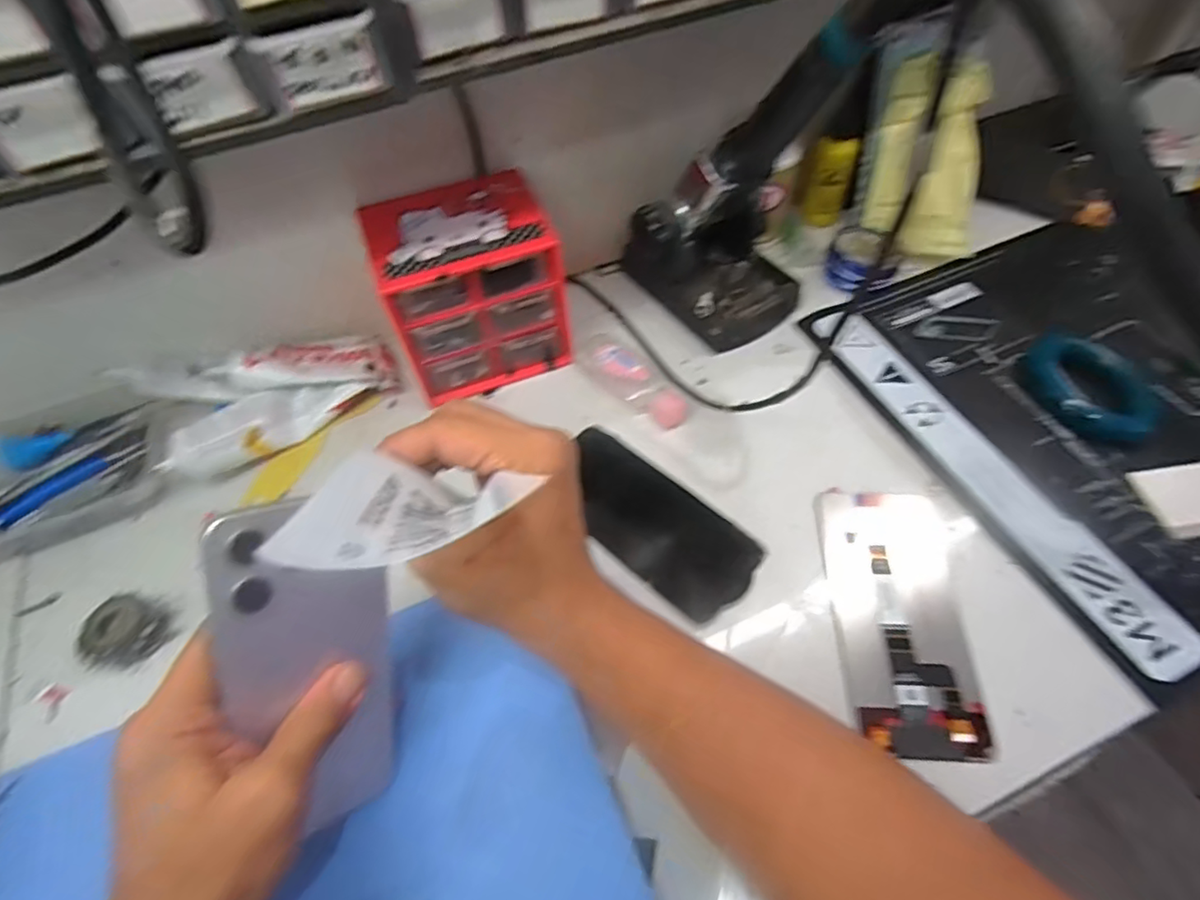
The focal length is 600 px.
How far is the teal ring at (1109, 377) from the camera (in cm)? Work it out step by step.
Edge pixels: (1034, 341), (1149, 436)
Real size: about 10.4 cm
Size in the image = sqrt((1149 - 1034)^2 + (436 - 341)^2) = 149 px
Distance from the camera = focal length * real size / size in the image = 600 * 10.4 / 149 = 41.9 cm
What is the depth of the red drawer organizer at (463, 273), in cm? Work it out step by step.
Edge pixels: (446, 183), (499, 387)
Real size: about 16.3 cm
Size in the image = sqrt((499 - 446)^2 + (387 - 183)^2) = 211 px
Distance from the camera = focal length * real size / size in the image = 600 * 16.3 / 211 = 46.4 cm
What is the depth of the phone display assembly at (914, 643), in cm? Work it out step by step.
Edge pixels: (871, 492), (928, 761)
Real size: about 16.6 cm
Size in the image = sqrt((928 - 871)^2 + (761 - 492)^2) = 275 px
Distance from the camera = focal length * real size / size in the image = 600 * 16.6 / 275 = 36.2 cm
